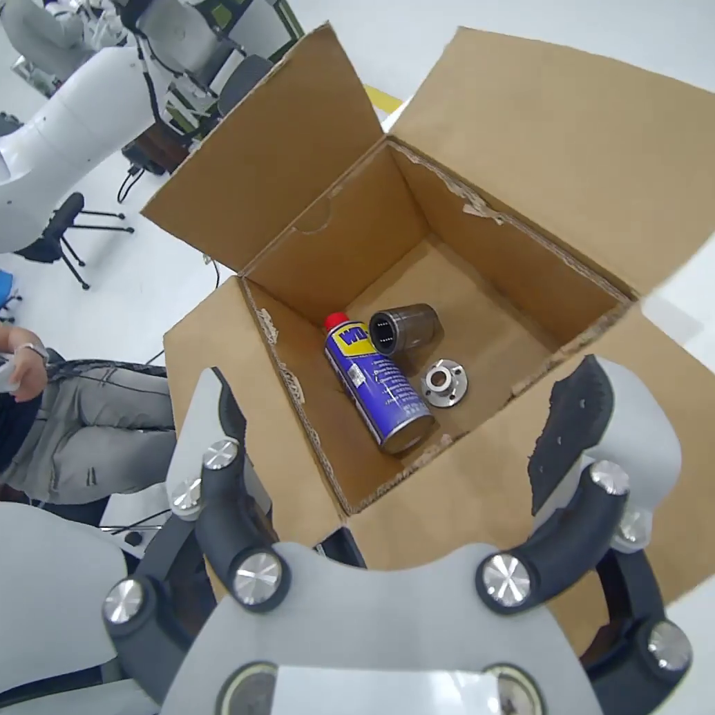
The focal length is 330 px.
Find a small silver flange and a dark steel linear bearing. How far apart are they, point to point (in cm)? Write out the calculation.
Small silver flange: pixel (444, 383), depth ≈ 38.0 cm
Dark steel linear bearing: pixel (406, 327), depth ≈ 36.0 cm
Offset in the image plane ≈ 7.6 cm
Depth offset = 38.0 − 36.0 = 2.0 cm
Total distance = √(offset in the image plane² + depth offset²) = √(7.6² + 2.0²) = 7.9 cm
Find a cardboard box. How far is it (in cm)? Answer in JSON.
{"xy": [590, 173], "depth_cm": 21.6}
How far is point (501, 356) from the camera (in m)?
0.37
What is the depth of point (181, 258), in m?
1.93
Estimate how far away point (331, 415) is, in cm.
30.8
